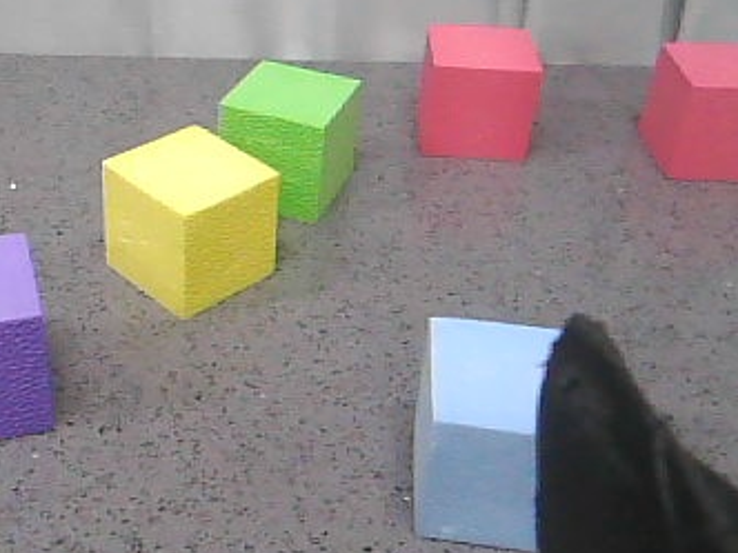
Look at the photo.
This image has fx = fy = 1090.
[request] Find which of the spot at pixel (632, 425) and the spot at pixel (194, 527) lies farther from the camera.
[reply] I'd go with the spot at pixel (194, 527).
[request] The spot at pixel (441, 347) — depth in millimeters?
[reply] About 420 mm.
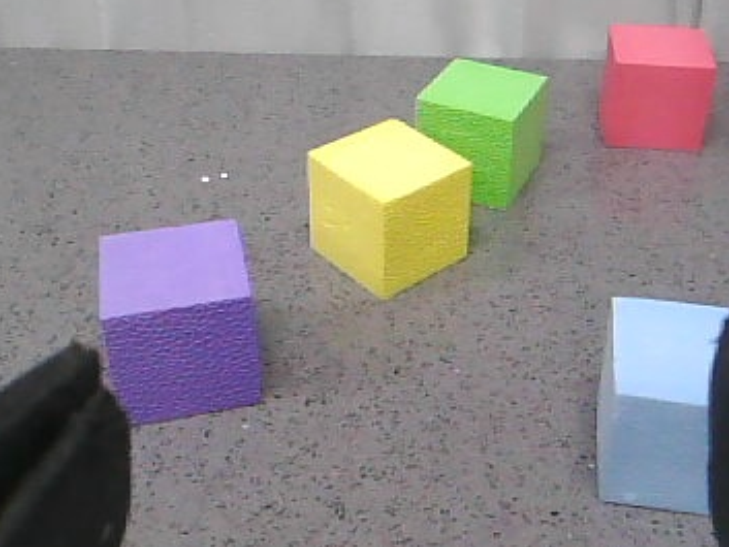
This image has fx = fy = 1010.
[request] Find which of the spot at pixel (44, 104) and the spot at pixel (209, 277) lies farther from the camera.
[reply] I'd go with the spot at pixel (44, 104).
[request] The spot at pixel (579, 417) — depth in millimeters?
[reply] About 448 mm.
